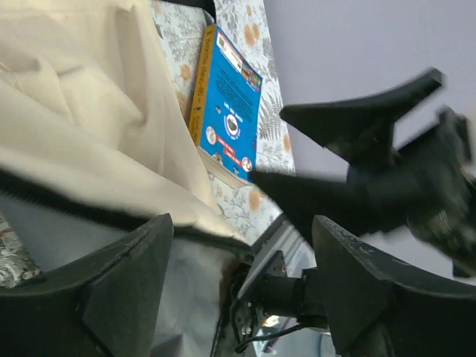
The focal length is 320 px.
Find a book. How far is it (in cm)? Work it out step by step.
Location: (226, 97)
Opposite edges: (219, 178), (230, 40)
Apparent span = √((230 - 219)² + (178 - 40)²) = 138 px
True span ≈ 20.8 cm
Depth = focal length × true span / apparent span = 320 × 20.8 / 138 = 48.2 cm
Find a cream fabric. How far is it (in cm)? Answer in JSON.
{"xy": [53, 100], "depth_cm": 17.6}
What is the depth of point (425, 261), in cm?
71.7
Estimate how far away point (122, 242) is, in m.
0.105
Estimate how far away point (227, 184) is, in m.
0.481
